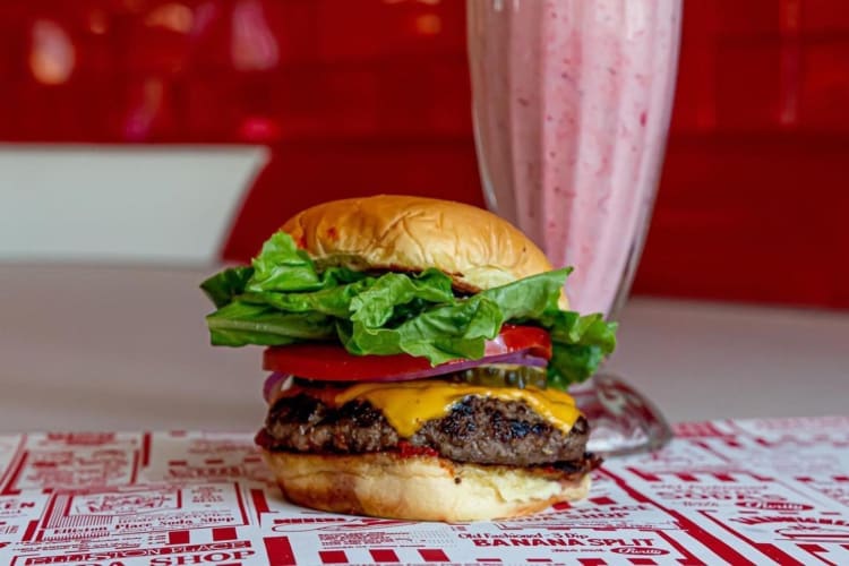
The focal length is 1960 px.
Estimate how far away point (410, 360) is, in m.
0.652
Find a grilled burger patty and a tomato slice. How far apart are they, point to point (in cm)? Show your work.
Grilled burger patty: at (439, 436), depth: about 65.1 cm
Tomato slice: at (396, 363), depth: about 65.3 cm
Gap in the image plane: about 2.8 cm
Depth gap = 65.3 - 65.1 = 0.2 cm
Straight-line distance = sqrt(gap in the image plane^2 + depth gap^2) = sqrt(2.8^2 + 0.2^2) = 2.8 cm
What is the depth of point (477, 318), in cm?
64.3
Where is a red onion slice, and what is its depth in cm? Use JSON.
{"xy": [437, 370], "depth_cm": 65.5}
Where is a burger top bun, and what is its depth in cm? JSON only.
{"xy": [417, 240], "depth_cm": 65.3}
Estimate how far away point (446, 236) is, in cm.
65.9
